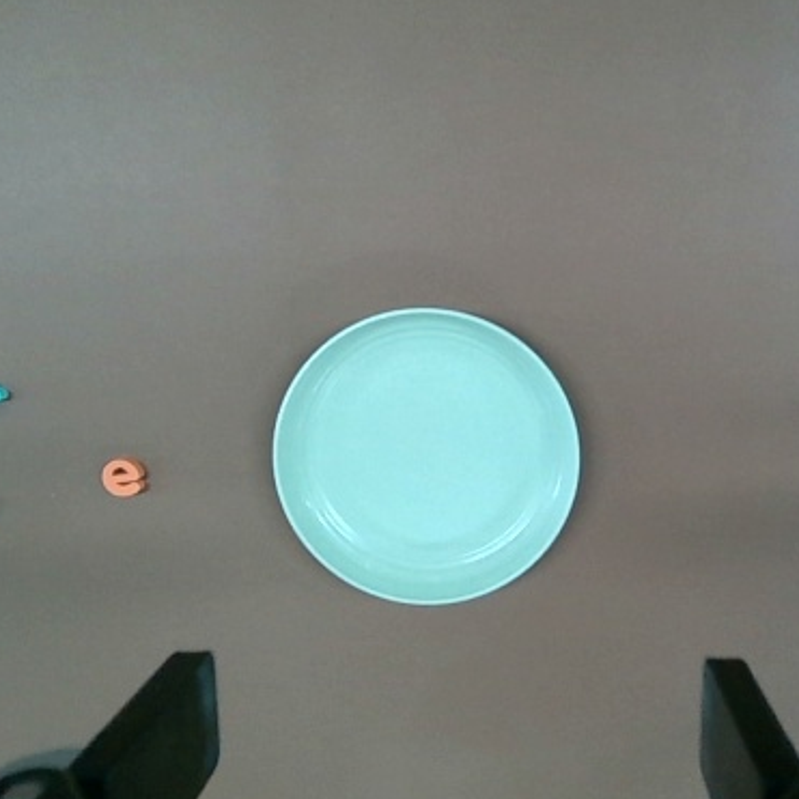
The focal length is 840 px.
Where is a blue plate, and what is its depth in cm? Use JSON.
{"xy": [427, 436], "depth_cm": 55.9}
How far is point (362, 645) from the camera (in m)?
0.59
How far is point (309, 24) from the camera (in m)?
0.52
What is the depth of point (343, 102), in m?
0.53
